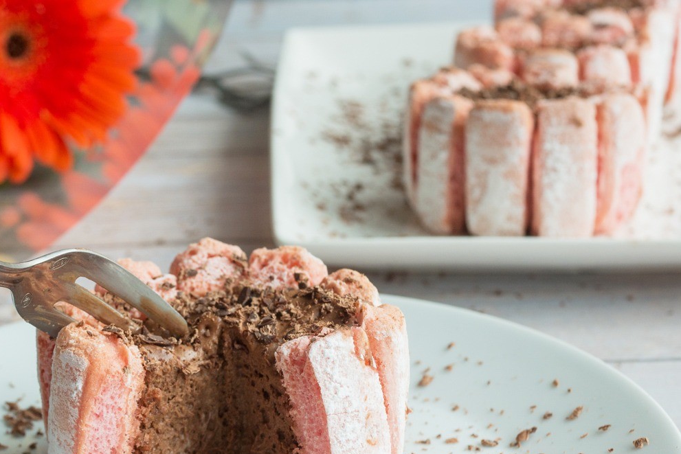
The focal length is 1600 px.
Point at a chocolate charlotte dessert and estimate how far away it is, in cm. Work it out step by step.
Pixel: (233, 400)
Opposite edges: (48, 419), (407, 382)
Apparent span = √((407 - 48)² + (419 - 382)²) = 361 px
Physical span ≈ 8.2 cm
Distance from the camera = focal length · physical span / apparent span = 1600 · 8.2 / 361 = 36.3 cm
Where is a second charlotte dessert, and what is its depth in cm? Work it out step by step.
Pixel: (523, 152)
Opposite edges: (403, 148), (642, 158)
Apparent span = √((642 - 403)² + (158 - 148)²) = 239 px
Physical span ≈ 7.2 cm
Distance from the camera = focal length · physical span / apparent span = 1600 · 7.2 / 239 = 48.2 cm
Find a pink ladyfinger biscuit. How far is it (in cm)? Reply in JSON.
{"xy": [339, 433], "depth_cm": 35.1}
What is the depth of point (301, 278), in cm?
38.0
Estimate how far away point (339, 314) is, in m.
0.362
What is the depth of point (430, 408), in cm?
39.9
